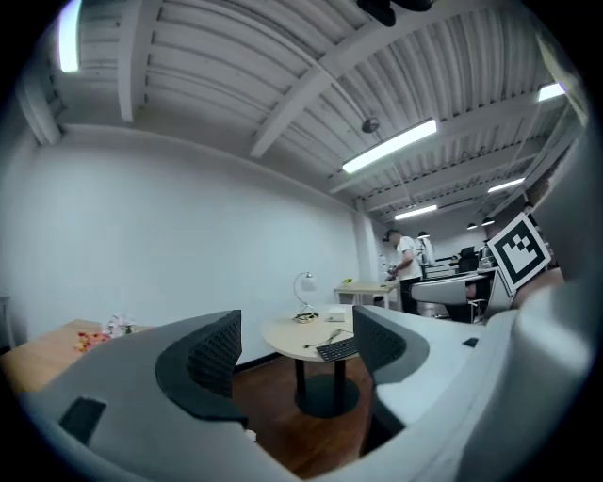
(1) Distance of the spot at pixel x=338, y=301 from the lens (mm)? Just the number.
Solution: 2510
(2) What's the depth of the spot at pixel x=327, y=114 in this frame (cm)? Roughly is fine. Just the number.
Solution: 141
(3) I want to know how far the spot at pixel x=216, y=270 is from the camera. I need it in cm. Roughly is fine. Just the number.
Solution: 131
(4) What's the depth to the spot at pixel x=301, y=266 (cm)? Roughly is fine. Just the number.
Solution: 208
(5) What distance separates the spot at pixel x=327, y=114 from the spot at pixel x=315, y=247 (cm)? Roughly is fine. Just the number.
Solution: 194
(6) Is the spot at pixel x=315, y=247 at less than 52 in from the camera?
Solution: No
